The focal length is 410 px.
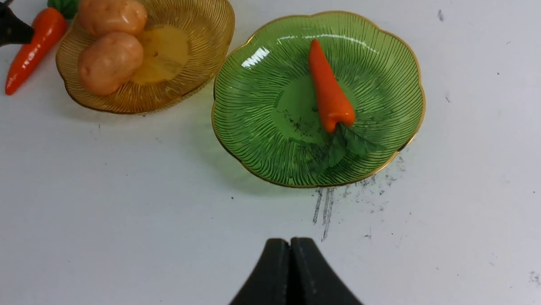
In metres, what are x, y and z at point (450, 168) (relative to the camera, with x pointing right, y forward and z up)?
(0.204, 0.459, -0.019)

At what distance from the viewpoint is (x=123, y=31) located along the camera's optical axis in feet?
1.873

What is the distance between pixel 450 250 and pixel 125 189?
0.381 m

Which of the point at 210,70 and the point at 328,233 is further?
the point at 210,70

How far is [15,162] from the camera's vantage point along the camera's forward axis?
1.793 feet

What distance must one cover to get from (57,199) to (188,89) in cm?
21.4

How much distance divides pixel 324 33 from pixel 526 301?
0.376 meters

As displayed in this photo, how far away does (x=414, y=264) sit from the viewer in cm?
41.9

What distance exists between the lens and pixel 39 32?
23.86 inches

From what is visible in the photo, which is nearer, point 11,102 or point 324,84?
point 324,84

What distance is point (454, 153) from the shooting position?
0.467 metres

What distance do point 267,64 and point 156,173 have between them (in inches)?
7.86

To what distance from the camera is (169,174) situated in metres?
0.507

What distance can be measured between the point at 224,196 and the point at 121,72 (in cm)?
21.9

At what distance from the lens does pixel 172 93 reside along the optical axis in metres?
0.551

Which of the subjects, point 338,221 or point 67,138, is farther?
point 67,138

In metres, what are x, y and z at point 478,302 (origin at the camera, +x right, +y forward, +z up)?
(0.205, 0.394, -0.148)

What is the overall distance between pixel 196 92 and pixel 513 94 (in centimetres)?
39.8

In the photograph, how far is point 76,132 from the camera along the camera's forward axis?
1.822 feet

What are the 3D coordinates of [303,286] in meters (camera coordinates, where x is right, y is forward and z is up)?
(0.007, 0.087, -0.029)

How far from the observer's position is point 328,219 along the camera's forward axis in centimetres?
45.3
